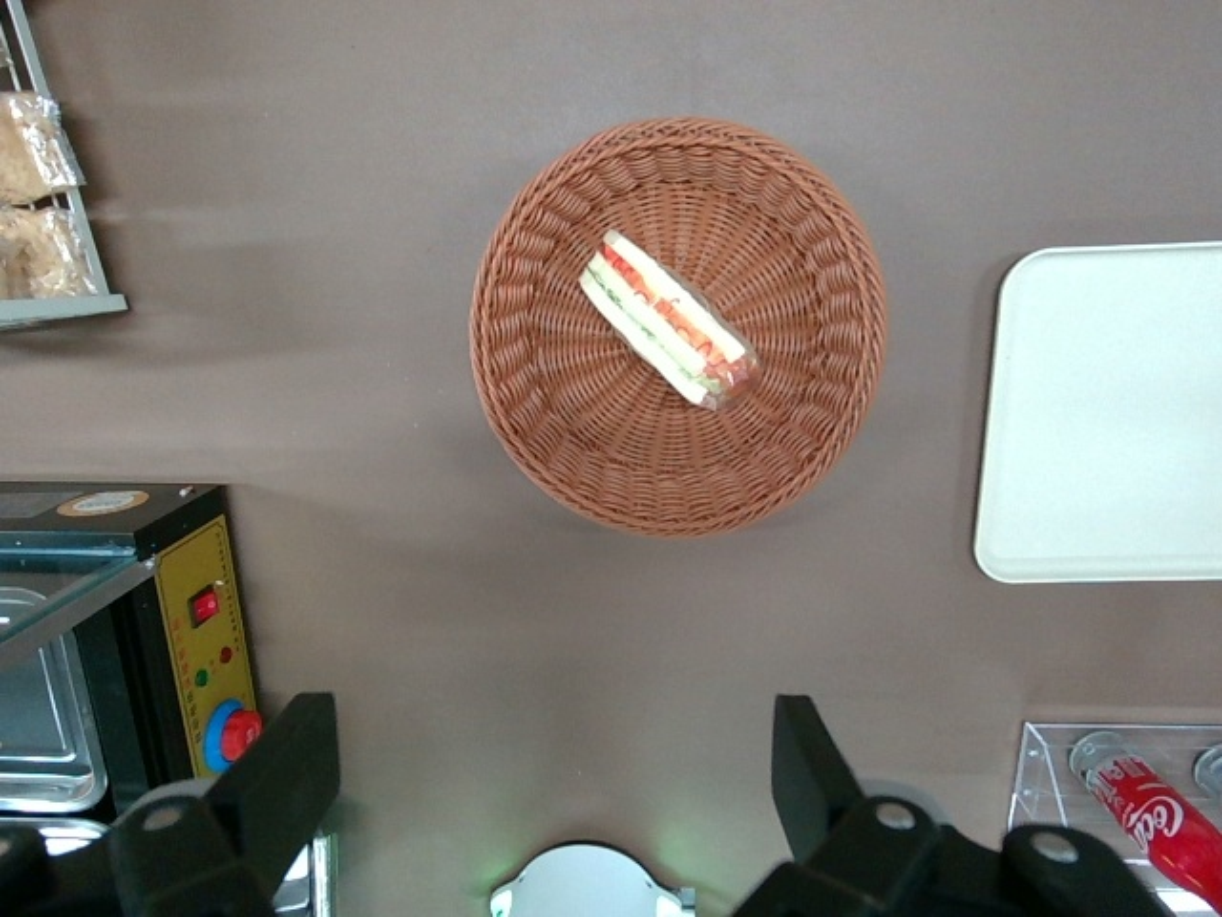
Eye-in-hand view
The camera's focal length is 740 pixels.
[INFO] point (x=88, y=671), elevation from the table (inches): 5.4
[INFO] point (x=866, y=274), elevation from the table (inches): 2.2
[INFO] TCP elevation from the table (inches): 17.4
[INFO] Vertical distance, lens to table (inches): 22.9
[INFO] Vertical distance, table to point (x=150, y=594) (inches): 4.7
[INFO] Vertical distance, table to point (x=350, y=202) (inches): 0.0
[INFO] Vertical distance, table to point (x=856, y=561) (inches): 0.0
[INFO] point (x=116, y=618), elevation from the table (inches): 5.5
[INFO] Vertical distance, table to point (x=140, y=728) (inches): 5.3
